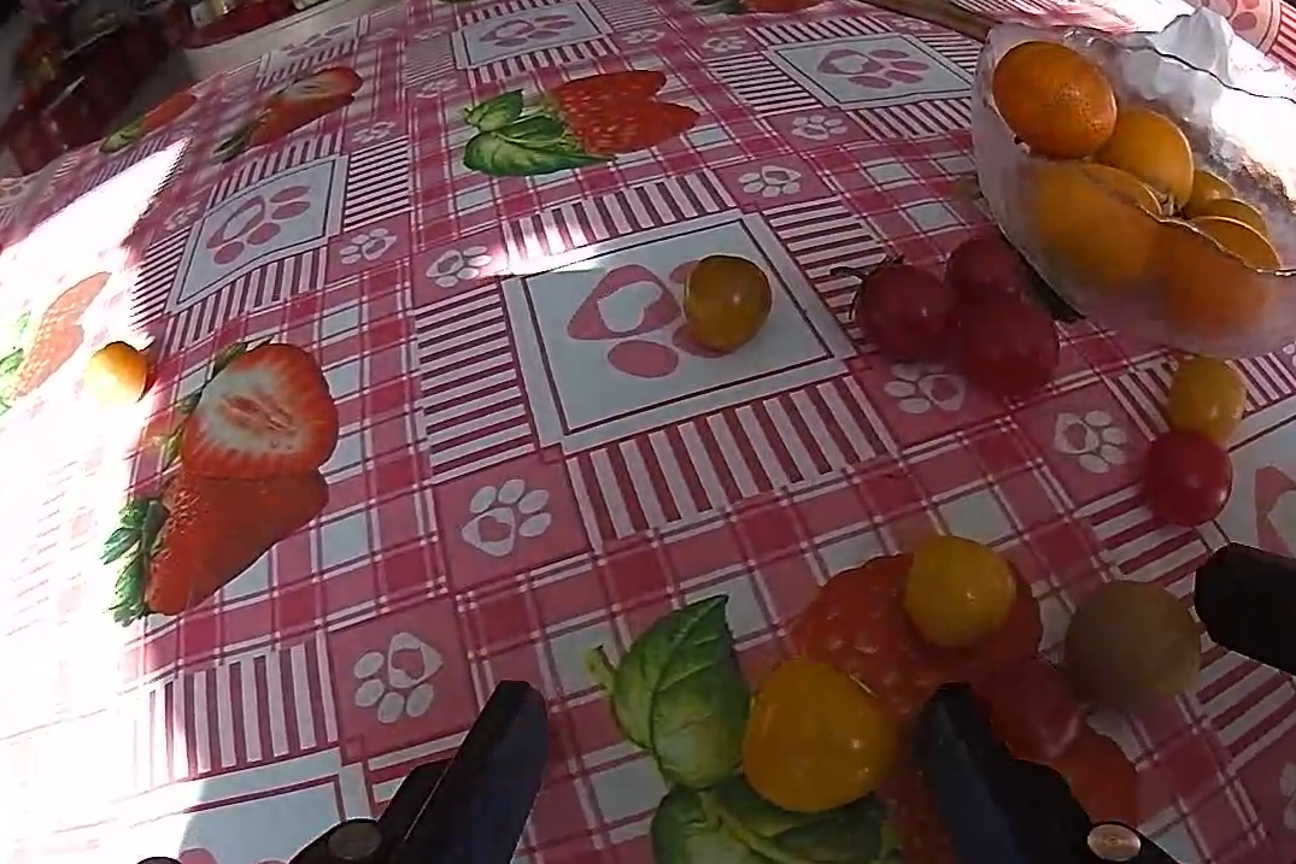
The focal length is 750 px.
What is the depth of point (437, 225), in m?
0.213
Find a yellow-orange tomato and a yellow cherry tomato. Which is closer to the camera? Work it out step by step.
Yellow-orange tomato: pixel (726, 295), depth: about 16.3 cm
Yellow cherry tomato: pixel (820, 741), depth: about 10.6 cm
Comparison: 10.6 < 16.3
Closer: yellow cherry tomato
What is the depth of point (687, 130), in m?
0.236
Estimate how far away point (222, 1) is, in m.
1.118
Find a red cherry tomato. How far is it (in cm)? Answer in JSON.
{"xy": [1189, 475], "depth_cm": 13.2}
